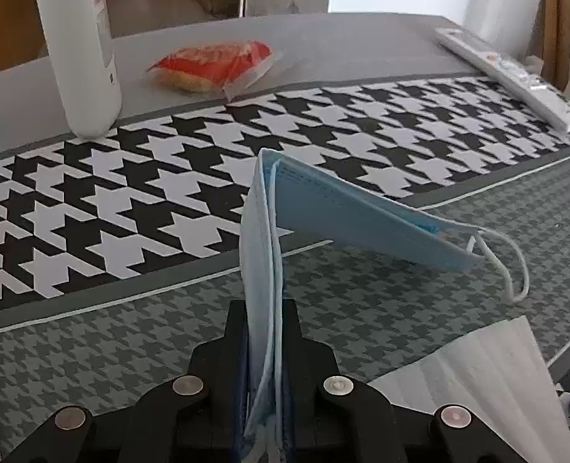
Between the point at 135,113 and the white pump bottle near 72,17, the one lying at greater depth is the point at 135,113.
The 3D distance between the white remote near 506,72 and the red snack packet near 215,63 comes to 27.6 centimetres.
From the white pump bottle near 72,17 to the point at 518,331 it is 26.3 centimetres.
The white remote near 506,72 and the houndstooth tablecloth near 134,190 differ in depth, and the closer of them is the houndstooth tablecloth.
